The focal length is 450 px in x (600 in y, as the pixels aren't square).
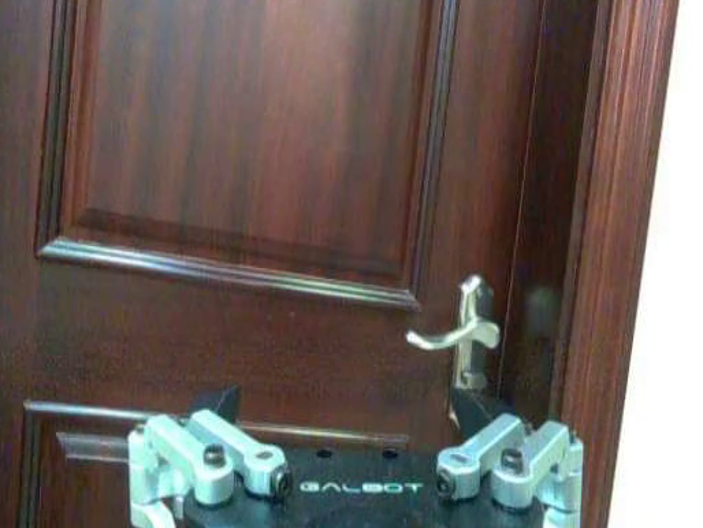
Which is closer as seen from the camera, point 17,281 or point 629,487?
point 17,281

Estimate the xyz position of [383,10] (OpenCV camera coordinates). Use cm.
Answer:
(3.8, -23.2, 54.2)

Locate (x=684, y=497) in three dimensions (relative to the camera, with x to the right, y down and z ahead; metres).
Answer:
(0.400, 0.211, 0.567)

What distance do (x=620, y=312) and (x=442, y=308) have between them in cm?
19.2

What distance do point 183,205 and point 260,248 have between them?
0.314 ft

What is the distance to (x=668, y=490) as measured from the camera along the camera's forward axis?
0.561 metres

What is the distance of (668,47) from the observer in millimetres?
488

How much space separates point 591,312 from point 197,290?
438 millimetres

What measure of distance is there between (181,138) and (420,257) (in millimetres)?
309

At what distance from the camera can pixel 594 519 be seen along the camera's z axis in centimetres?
50.0

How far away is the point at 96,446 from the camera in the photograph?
1.637ft

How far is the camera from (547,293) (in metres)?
0.536

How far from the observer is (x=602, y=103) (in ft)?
1.618

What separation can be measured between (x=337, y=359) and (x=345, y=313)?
0.142ft

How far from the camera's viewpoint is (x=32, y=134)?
461mm

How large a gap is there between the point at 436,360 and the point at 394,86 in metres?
0.265

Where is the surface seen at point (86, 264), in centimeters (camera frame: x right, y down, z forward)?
(-29.7, 0.1, 48.2)

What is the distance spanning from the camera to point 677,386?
0.553m

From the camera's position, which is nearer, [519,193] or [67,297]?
[67,297]

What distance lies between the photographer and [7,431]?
0.475m

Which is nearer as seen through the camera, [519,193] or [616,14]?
[616,14]
